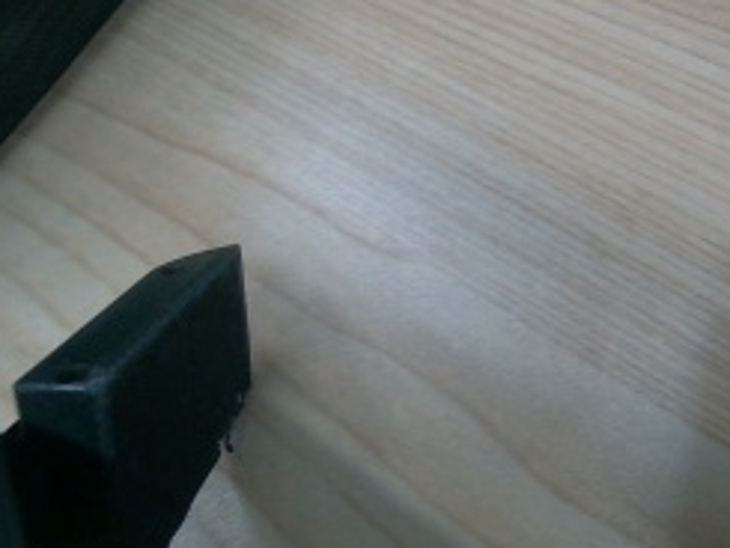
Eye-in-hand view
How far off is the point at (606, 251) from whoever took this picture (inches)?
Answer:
4.2 in.
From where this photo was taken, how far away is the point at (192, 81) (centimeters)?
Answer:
Its depth is about 13.3 cm.
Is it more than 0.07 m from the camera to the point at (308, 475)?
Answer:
Yes.
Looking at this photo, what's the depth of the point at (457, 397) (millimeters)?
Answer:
About 99 mm from the camera.
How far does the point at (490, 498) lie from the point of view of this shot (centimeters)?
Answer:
Close to 9.2 cm.
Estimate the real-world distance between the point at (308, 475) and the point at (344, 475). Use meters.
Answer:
Just about 0.005 m.
